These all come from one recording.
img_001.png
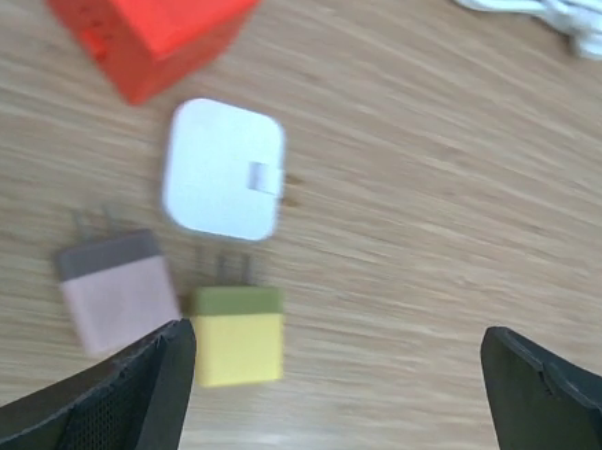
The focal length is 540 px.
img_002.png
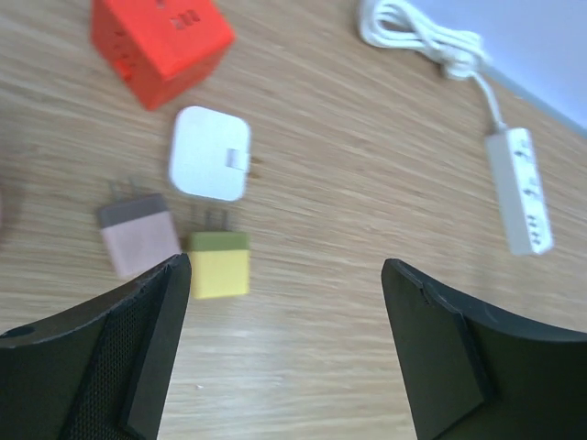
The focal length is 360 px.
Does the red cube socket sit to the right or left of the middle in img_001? Left.
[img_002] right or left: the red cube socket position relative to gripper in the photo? Left.
